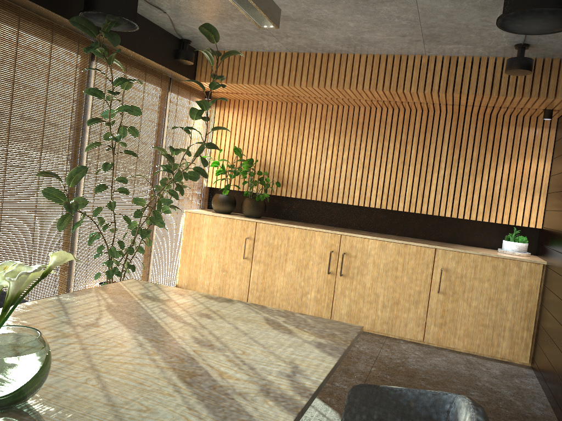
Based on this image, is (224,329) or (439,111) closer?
(224,329)

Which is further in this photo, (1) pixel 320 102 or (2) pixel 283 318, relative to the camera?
(1) pixel 320 102

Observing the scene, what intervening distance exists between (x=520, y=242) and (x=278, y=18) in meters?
4.49

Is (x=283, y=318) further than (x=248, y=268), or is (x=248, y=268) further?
(x=248, y=268)

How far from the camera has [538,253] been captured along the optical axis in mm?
6336

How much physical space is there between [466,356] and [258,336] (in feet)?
13.5

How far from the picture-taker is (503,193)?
6423 millimetres

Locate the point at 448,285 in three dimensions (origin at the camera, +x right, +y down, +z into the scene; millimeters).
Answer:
(2096, 943, 6084)

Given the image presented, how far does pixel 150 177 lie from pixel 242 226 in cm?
148

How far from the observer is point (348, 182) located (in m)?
7.11

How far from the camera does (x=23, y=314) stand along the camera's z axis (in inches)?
103

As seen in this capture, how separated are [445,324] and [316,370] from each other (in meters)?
4.28

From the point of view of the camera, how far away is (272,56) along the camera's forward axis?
628cm

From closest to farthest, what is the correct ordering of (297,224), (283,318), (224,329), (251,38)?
1. (224,329)
2. (283,318)
3. (251,38)
4. (297,224)

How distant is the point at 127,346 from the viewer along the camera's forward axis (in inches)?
92.0

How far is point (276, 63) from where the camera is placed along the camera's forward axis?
626cm

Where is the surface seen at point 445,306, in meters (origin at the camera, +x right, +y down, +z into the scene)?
(2.06, 1.21, 6.10)

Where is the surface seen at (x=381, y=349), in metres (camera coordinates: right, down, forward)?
(1.20, 1.65, 5.78)

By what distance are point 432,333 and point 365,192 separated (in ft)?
7.03

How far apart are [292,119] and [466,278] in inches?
132

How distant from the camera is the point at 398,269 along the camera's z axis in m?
6.29

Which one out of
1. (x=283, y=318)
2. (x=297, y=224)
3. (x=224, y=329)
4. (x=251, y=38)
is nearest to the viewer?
(x=224, y=329)

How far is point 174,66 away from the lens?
617 centimetres
